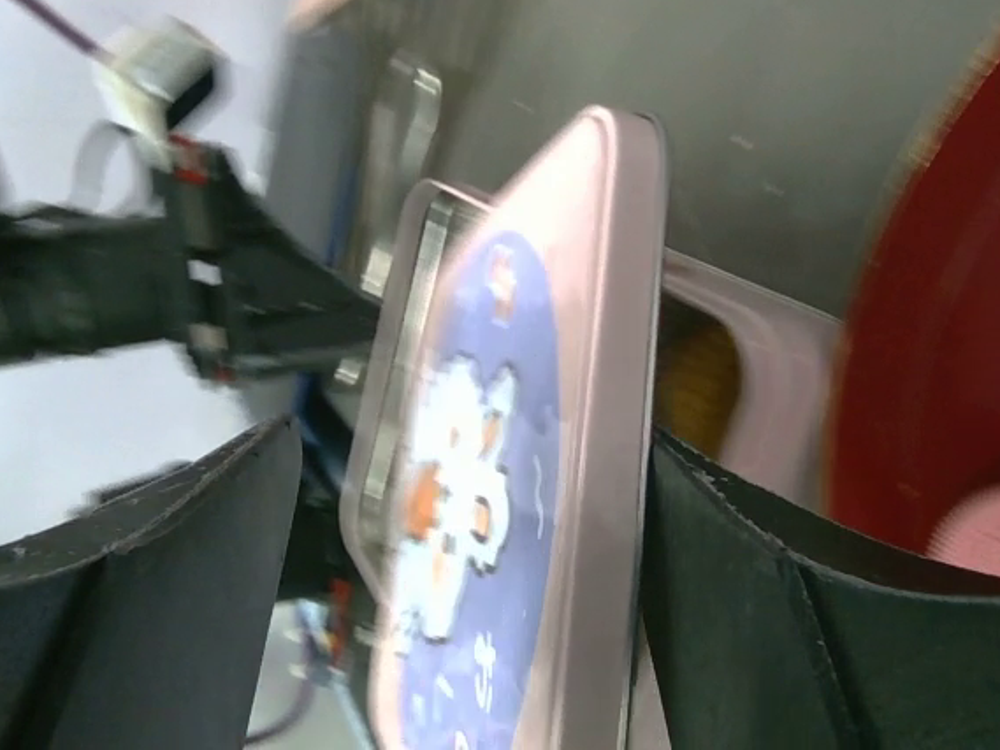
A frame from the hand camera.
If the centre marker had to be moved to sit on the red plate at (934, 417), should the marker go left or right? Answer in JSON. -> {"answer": "right"}
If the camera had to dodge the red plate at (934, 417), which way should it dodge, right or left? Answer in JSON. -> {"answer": "left"}
